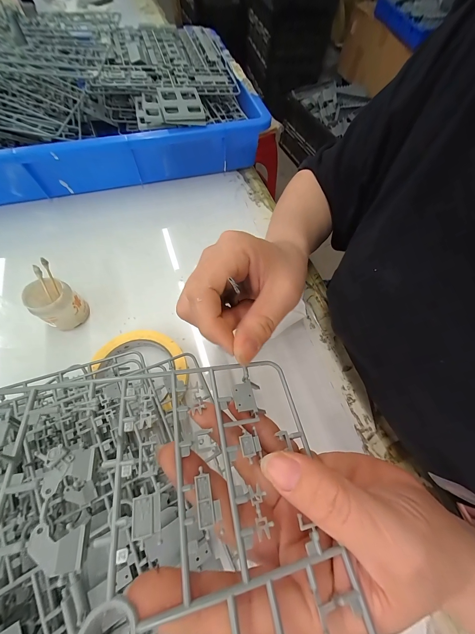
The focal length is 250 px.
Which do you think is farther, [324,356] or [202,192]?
[202,192]

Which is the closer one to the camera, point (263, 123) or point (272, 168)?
point (263, 123)

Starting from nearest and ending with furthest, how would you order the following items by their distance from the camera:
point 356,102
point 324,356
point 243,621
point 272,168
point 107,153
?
1. point 243,621
2. point 324,356
3. point 107,153
4. point 272,168
5. point 356,102

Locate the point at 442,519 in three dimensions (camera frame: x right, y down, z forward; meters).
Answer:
(0.094, 0.093, 0.113)

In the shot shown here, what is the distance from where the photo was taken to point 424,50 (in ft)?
0.61

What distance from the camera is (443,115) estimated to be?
16.6 cm

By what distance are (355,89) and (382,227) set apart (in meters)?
2.17

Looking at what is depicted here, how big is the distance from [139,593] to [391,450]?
0.798ft

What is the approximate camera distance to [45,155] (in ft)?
1.02

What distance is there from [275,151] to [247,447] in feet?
4.55

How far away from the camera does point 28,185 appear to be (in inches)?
13.67

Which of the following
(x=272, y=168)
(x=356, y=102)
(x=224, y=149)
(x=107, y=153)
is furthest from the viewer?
(x=356, y=102)

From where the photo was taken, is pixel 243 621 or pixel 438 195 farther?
pixel 438 195

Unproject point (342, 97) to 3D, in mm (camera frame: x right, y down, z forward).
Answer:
(607, -1272, 1423)

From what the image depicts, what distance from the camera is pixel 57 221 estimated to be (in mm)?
368

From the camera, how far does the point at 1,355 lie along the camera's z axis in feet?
1.67

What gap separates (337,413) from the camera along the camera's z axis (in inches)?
10.23

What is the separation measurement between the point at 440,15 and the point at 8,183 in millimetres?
2007

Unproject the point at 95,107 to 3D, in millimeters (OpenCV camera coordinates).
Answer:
(-240, -355, 415)

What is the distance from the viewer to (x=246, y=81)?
407mm

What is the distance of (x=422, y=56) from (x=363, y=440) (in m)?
0.33

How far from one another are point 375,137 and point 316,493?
0.28m

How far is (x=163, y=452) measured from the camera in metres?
0.12
